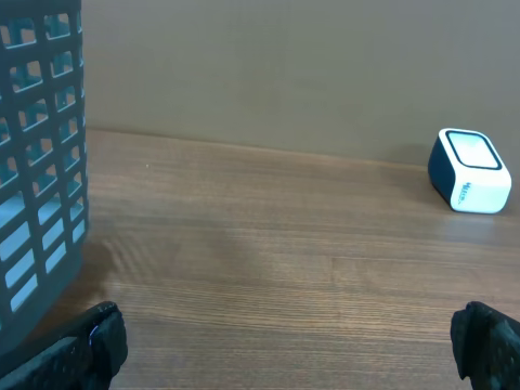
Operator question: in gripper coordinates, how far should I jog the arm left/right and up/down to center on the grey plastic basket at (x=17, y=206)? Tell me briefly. Move the gripper 17.3 centimeters left and 2.9 centimeters down.
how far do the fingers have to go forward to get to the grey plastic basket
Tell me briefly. 12.1 centimeters ahead.
